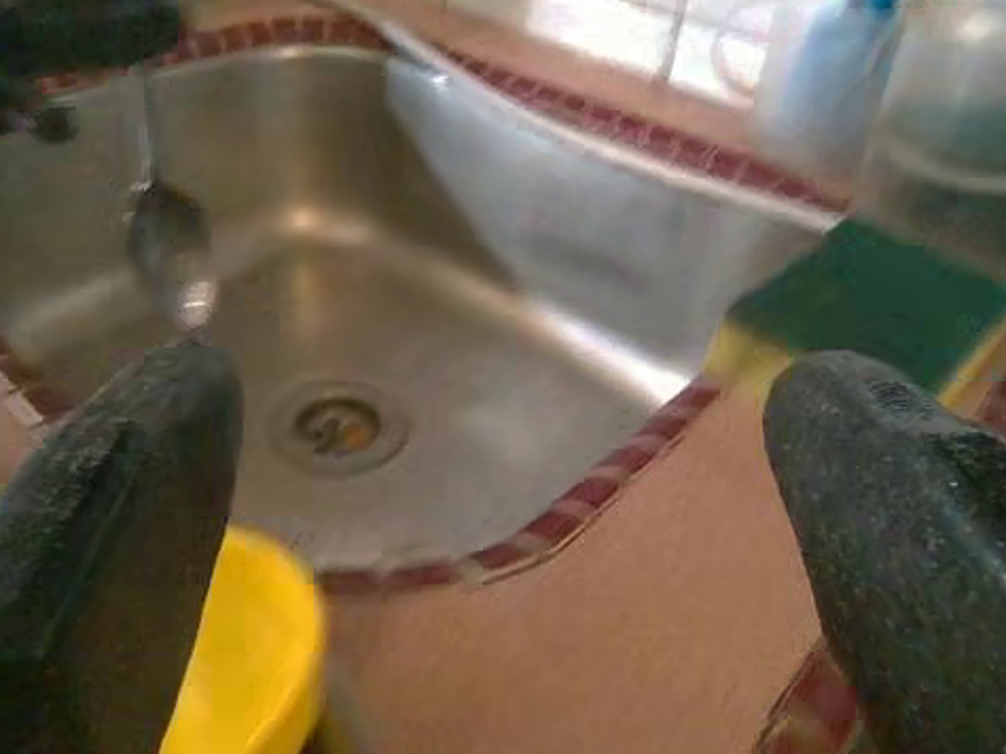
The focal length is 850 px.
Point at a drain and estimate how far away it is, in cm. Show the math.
Position in the image: (333, 426)
Edge pixels: (272, 428), (407, 428)
Apparent size = 407 - 272 = 135 px
Physical size: about 8.0 cm
Depth = focal length * physical size / apparent size = 850 * 8.0 / 135 = 50.4 cm
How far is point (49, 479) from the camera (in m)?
0.067
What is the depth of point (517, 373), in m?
0.540
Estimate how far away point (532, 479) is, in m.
0.475
